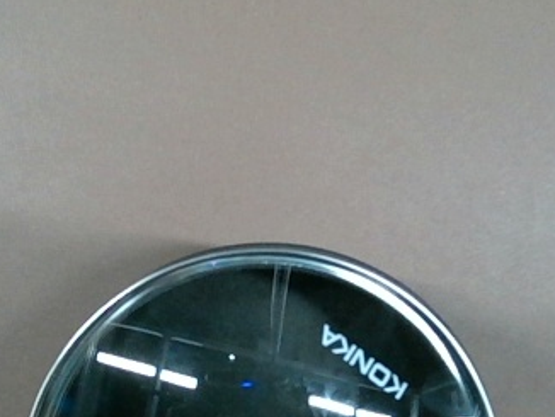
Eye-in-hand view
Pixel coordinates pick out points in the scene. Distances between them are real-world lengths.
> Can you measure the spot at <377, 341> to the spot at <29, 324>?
~173mm
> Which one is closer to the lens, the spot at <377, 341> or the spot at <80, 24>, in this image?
the spot at <377, 341>
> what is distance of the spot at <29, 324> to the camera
~306mm
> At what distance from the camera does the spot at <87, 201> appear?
~310mm
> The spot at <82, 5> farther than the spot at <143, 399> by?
~57mm
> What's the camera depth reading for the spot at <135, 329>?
~252mm
